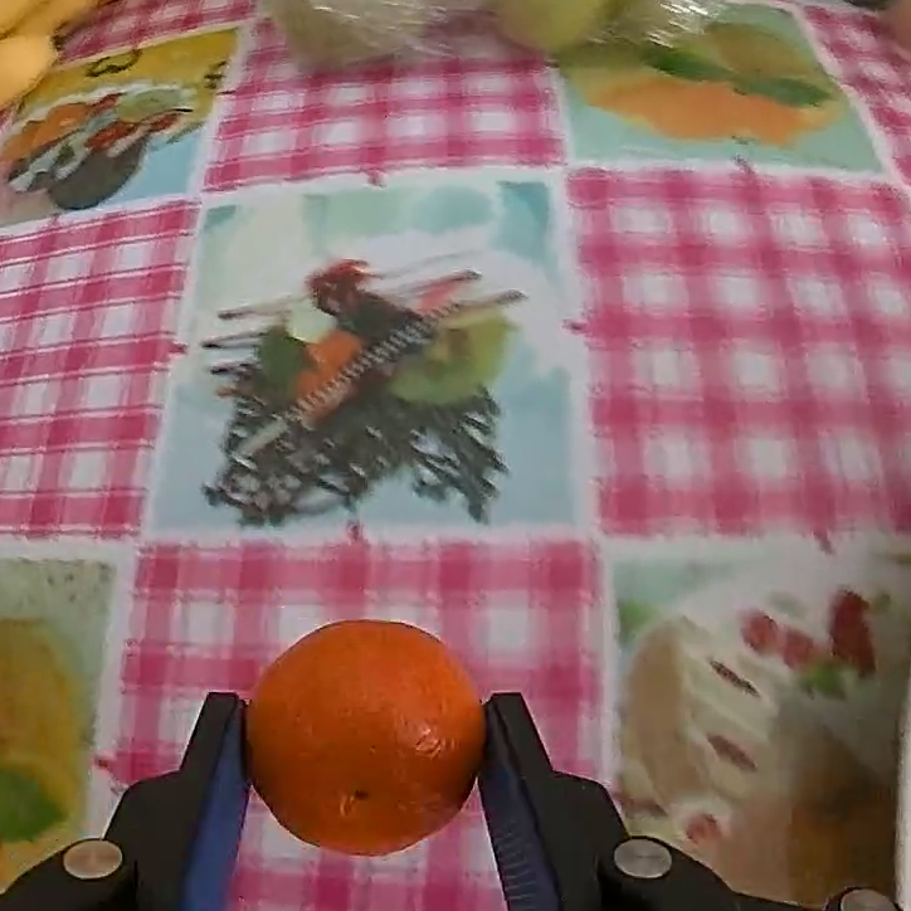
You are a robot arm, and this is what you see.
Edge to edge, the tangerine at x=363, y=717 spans 1.4 inches.
